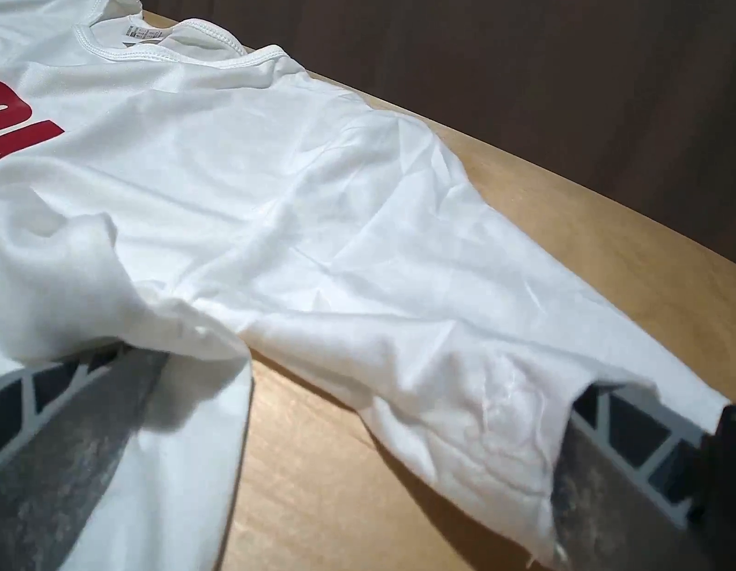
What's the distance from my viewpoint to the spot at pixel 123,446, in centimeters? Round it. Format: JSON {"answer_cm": 9}
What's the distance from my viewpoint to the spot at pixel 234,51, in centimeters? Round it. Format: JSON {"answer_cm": 29}
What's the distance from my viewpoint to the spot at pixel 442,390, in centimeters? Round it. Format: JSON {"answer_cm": 10}
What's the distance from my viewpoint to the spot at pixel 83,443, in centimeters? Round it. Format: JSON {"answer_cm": 8}
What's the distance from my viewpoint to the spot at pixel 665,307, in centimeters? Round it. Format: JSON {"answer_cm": 22}
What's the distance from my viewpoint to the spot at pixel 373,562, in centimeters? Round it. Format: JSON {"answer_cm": 10}
